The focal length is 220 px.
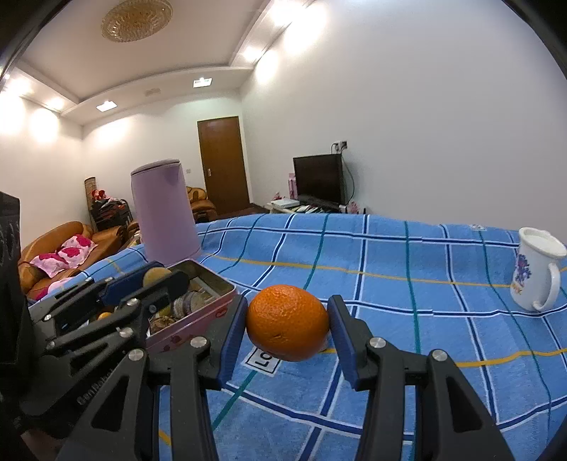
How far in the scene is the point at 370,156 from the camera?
4.910 ft

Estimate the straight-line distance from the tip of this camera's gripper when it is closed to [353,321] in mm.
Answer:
47

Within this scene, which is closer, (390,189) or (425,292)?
(425,292)

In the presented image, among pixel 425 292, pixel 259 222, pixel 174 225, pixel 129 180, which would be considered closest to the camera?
pixel 425 292

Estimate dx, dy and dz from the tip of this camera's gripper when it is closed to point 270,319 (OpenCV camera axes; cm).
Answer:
(-0.8, 0.0, -3.0)

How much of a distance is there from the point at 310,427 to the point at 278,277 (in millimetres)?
249

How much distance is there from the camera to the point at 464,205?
92.1 cm

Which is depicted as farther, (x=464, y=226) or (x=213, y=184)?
(x=213, y=184)

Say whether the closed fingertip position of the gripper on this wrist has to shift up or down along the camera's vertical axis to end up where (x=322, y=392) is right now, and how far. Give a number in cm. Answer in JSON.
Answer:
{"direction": "down", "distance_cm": 8.7}

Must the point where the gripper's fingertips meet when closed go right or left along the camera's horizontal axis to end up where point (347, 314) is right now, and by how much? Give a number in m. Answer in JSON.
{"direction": "right", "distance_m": 0.028}

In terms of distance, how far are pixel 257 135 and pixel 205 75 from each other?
61.62 inches

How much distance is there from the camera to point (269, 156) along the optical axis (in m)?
3.179

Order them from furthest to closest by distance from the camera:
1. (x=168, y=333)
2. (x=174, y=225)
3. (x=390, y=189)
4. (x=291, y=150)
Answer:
(x=291, y=150) → (x=390, y=189) → (x=174, y=225) → (x=168, y=333)

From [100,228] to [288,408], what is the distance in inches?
172.45

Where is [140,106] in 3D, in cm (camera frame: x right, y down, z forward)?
(-294.7, -277.0, 299.2)

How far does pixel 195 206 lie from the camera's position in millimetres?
3361

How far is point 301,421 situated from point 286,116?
2869 mm

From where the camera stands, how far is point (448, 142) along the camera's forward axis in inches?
35.00

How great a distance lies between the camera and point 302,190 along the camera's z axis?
2.299 meters

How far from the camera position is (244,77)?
322.5 centimetres

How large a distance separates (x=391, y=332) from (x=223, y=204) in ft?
14.667

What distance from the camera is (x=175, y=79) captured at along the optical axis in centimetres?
258.8

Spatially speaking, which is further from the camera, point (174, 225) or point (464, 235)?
point (174, 225)

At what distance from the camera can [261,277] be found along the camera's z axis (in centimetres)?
35.4

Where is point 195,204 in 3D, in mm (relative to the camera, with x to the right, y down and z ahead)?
(-1557, -685, 3460)

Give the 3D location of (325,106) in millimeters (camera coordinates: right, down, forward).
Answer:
(379, -1308, 1750)

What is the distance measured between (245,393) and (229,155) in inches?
179.88
